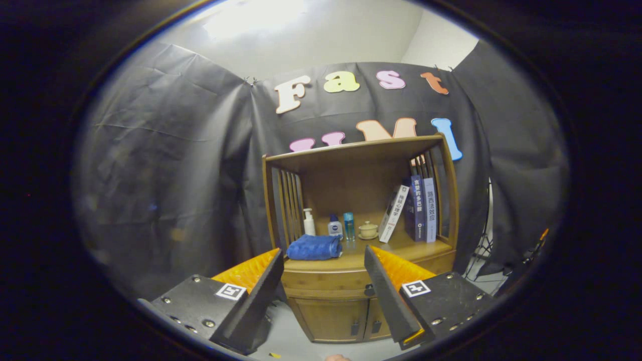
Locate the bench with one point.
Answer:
(361, 256)

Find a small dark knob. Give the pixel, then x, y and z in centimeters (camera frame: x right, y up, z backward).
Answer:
(369,290), at (12.8, -33.5, -36.6)

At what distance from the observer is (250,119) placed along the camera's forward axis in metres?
0.922

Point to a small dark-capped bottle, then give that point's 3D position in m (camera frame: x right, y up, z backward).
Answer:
(335, 226), at (0.050, -0.203, -0.721)

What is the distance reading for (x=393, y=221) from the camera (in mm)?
565

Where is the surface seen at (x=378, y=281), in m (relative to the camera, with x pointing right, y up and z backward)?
(0.041, -0.080, -0.098)

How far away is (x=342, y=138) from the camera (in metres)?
0.857

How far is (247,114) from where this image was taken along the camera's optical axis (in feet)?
2.986

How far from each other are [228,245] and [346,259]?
0.578 meters

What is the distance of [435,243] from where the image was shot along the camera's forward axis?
1.383 feet

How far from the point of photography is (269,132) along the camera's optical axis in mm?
918

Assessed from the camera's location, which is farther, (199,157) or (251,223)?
(251,223)

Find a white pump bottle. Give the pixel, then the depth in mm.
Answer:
[309, 222], 704 mm

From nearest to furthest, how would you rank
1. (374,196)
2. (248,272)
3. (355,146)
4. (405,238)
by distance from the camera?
(248,272)
(355,146)
(405,238)
(374,196)

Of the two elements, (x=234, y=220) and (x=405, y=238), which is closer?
(x=405, y=238)

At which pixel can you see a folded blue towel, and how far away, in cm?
[315,247], 49.3 cm

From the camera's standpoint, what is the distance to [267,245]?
819 millimetres

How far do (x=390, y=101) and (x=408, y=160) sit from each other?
0.467 metres

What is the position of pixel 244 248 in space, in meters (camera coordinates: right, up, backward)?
(-0.433, -0.386, -0.762)

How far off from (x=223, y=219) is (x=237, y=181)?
0.261 meters

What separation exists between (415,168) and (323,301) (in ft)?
2.433

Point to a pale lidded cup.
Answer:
(368, 230)

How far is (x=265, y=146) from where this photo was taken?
884mm
